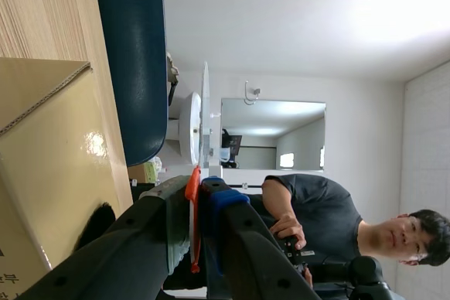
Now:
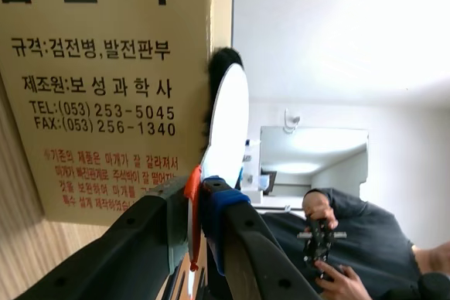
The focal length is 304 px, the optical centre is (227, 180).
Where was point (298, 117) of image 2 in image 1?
[258, 89]
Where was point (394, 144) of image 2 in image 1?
[350, 116]
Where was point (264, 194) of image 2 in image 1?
[225, 166]
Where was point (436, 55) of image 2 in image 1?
[389, 32]
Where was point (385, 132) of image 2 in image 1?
[342, 104]
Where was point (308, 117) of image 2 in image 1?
[268, 89]
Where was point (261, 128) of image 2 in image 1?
[222, 100]
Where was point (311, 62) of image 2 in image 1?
[269, 35]
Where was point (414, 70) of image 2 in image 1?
[369, 46]
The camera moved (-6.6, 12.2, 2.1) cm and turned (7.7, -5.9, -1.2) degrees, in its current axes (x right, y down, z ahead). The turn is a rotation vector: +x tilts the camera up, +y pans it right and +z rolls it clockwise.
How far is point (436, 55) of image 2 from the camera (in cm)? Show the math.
In image 1: (389, 32)
Lens distortion: small
With the camera's turn undone = (389, 32) rotated by (-7.7, 5.9, 1.2) degrees = (424, 76)
Shift in y = 76 - 55 = 21 px
Pixels from centre = 76 - 180 = -104 px
Depth = (focal length * move down - pixels from centre * move ahead) / shift = (304 * 12.2 - (-104) * 2.1) / 21 = (3708.8 - (-218.4)) / 21 = 3927.2 / 21 = 187.0 cm
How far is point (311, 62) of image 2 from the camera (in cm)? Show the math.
In image 1: (269, 35)
Lens distortion: small
With the camera's turn undone = (269, 35) rotated by (-7.7, 5.9, 1.2) degrees = (301, 81)
Shift in y = 81 - 62 = 19 px
Pixels from centre = 81 - 180 = -99 px
Depth = (focal length * move down - pixels from centre * move ahead) / shift = (304 * 12.2 - (-99) * 2.1) / 19 = (3708.8 - (-207.9)) / 19 = 3916.7 / 19 = 206.1 cm
